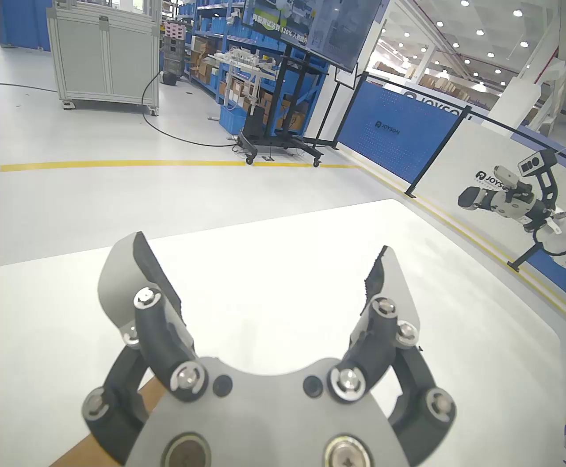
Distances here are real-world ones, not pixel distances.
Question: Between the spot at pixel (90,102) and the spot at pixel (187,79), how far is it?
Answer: Close to 335.5 cm.

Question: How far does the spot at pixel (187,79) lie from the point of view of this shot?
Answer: Somewhere near 484.2 cm.

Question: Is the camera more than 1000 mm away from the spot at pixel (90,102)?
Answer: yes

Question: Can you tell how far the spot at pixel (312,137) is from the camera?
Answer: The depth is 324.4 cm.

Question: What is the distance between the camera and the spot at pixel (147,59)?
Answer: Around 213.8 cm.

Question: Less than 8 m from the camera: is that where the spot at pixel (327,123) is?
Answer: yes

